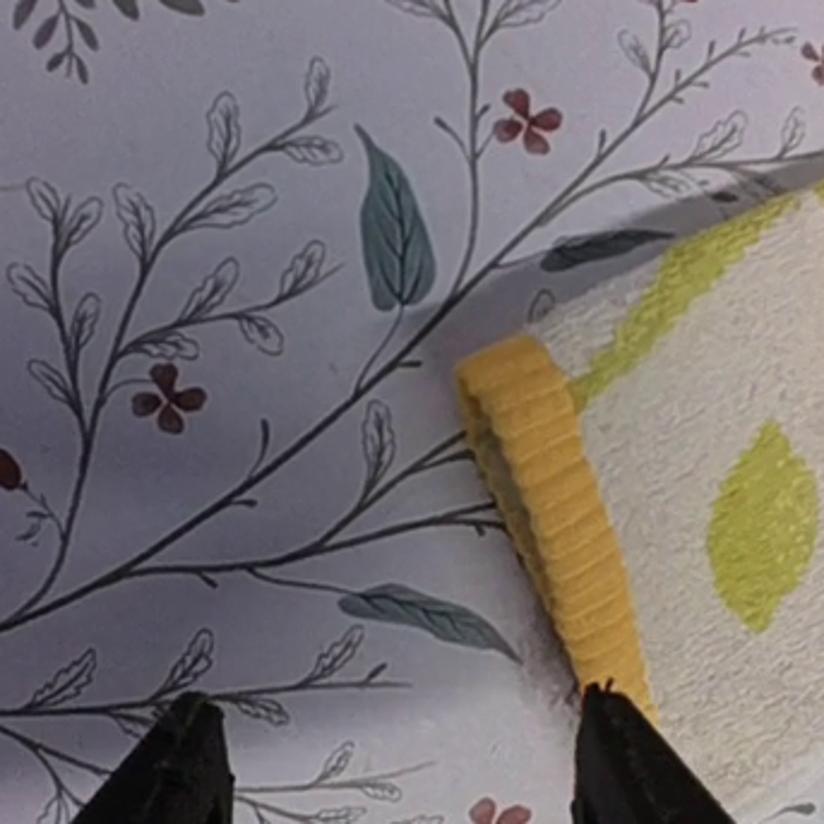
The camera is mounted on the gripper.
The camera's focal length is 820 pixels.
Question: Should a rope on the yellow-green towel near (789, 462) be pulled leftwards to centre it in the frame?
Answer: yes

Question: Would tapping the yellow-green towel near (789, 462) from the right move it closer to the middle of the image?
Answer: yes

